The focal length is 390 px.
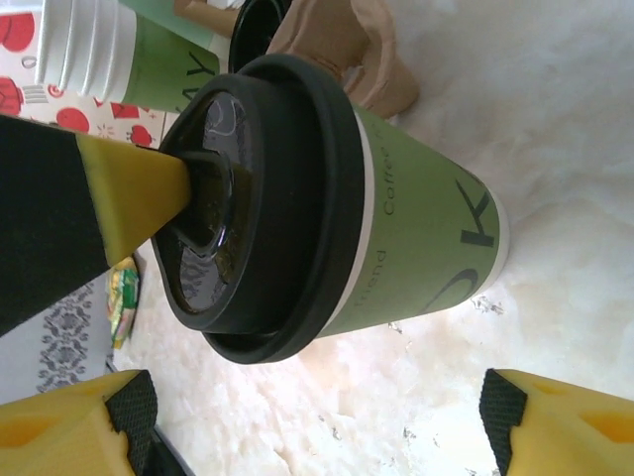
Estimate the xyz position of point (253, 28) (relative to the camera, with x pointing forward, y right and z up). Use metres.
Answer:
(0.296, -0.049, 0.164)

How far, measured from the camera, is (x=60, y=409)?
0.233 feet

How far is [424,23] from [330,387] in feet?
0.70

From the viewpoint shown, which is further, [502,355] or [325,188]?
[502,355]

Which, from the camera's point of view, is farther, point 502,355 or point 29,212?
point 502,355

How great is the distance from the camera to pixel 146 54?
0.33 m

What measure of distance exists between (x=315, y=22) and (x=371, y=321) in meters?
0.19

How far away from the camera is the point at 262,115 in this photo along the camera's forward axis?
8.7 centimetres

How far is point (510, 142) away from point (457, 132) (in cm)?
2.8

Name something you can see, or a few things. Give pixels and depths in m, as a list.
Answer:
- coffee (416, 228): 0.103 m

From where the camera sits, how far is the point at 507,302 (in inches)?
6.31

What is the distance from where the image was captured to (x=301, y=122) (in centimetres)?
9.0

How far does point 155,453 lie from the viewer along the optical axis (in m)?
0.45

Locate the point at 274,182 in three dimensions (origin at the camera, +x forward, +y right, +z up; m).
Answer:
(0.083, -0.009, 0.013)

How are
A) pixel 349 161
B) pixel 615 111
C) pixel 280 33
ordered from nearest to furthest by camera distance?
1. pixel 349 161
2. pixel 615 111
3. pixel 280 33

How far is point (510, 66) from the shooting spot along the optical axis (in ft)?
0.55

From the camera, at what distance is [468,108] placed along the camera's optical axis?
18.2 cm
